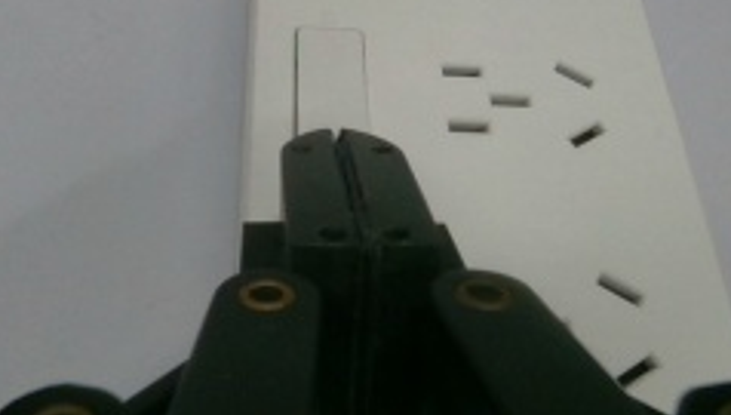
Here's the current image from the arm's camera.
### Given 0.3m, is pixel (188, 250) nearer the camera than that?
yes

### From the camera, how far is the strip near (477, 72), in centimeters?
Around 13.8cm.

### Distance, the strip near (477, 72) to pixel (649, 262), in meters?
Somewhere around 0.047m.

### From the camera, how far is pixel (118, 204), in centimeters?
Pixel (118, 204) sits about 13.7cm away.

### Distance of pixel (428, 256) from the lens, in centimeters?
Close to 8.0cm.

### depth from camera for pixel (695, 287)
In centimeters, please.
12.7cm from the camera.

